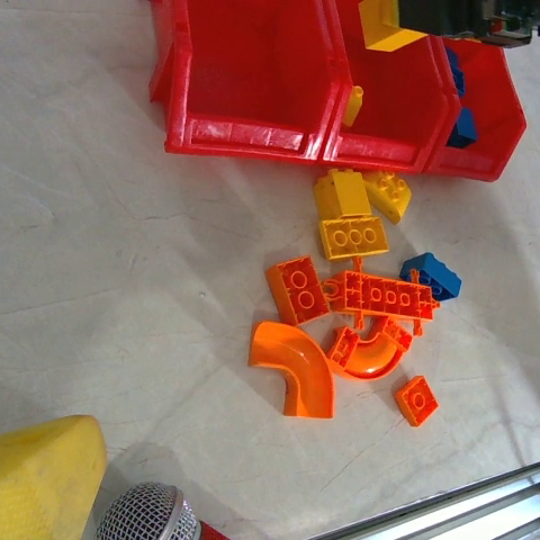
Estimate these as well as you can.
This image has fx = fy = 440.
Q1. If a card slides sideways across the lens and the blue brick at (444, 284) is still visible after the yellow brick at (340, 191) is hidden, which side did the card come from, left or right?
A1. Left.

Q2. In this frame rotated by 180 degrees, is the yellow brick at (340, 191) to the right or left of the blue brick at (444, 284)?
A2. Right.

